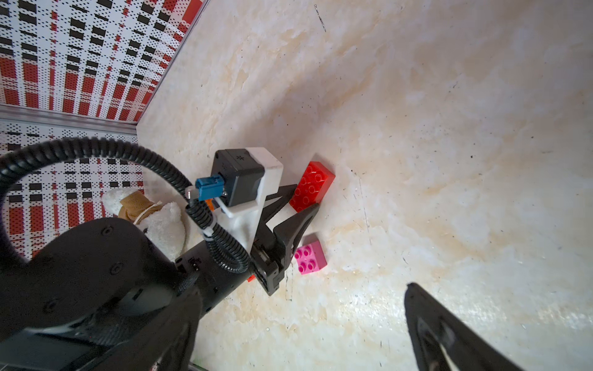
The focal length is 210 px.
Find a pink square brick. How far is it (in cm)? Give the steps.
Location: (309, 257)
Edges: (297, 263), (323, 253)
Apparent span = √((323 - 297)² + (263 - 253)²) = 28 px
Actual span ≈ 3.7 cm
Distance from the camera = focal length × actual span / apparent span = 210 × 3.7 / 28 = 27.8 cm
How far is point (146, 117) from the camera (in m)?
0.696
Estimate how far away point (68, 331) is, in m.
0.108
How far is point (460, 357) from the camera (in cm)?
6.6
